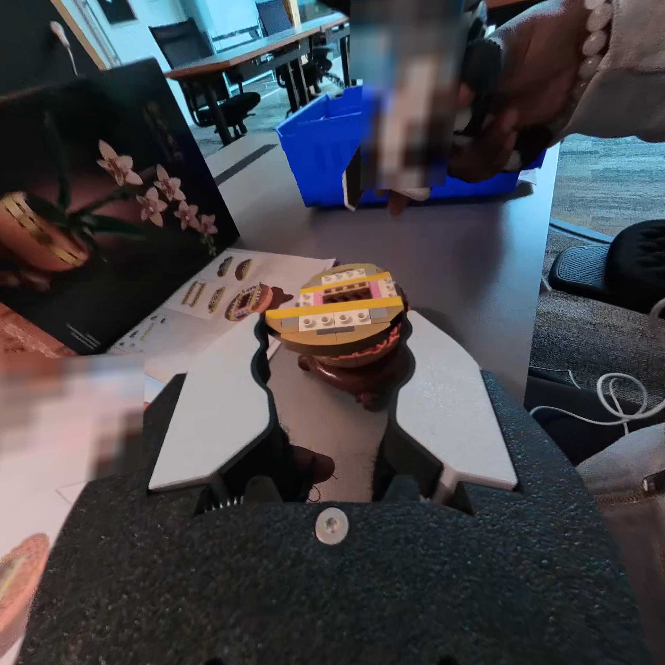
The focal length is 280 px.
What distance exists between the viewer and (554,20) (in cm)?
15.6

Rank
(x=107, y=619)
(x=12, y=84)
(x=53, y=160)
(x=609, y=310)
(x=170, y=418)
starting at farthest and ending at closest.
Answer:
(x=609, y=310) → (x=12, y=84) → (x=53, y=160) → (x=170, y=418) → (x=107, y=619)

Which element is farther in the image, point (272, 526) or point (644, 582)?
point (644, 582)

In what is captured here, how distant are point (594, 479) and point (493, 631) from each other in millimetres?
201

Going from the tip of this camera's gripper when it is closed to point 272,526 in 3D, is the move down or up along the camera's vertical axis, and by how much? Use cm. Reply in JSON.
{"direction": "down", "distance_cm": 4.3}

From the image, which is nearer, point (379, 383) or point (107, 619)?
point (107, 619)

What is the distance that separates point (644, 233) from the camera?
0.894ft

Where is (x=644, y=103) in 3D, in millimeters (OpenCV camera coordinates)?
(192, -141, 172)

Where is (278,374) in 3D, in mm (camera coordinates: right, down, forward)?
(-45, 36, 234)

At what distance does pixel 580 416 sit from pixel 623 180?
197.3cm

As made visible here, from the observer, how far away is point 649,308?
0.815 feet

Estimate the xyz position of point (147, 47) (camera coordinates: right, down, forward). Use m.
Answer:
(-2.362, -3.646, 3.567)

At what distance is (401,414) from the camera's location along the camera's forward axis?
0.247 feet

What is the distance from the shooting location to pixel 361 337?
4.64 inches

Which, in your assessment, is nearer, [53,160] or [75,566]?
[75,566]

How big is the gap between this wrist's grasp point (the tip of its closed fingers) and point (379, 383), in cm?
6.7

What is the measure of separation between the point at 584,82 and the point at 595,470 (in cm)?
24.1

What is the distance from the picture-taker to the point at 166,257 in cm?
32.1

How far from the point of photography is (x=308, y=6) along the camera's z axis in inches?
150.56

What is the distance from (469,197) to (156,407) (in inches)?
16.13

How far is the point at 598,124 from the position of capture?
7.24 inches

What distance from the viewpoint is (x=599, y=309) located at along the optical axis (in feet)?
3.288

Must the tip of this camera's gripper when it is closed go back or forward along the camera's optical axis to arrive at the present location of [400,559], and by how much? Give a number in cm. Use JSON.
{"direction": "back", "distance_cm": 9.9}

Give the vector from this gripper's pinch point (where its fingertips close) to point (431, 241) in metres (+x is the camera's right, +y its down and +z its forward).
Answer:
(0.111, -0.093, 0.170)

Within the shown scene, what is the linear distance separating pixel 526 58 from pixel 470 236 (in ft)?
0.520

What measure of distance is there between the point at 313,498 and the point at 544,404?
0.760 feet

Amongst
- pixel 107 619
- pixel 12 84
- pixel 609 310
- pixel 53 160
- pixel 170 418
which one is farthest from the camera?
pixel 609 310
